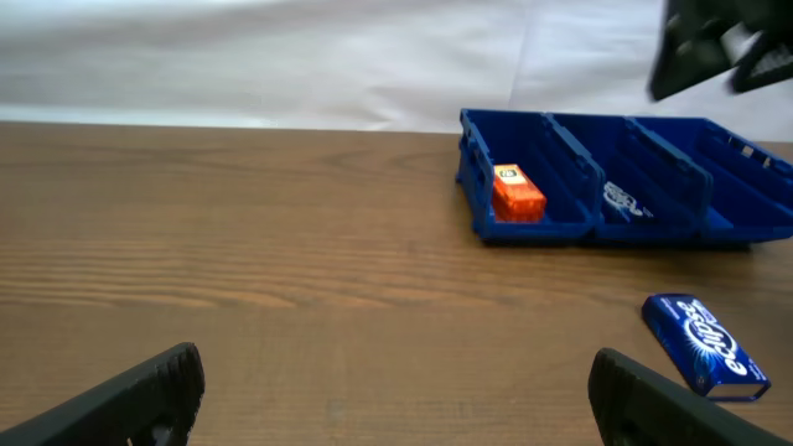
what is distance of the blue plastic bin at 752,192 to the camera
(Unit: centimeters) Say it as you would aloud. Forty centimetres
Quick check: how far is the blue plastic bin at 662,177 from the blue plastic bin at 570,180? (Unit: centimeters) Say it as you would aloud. Ten centimetres
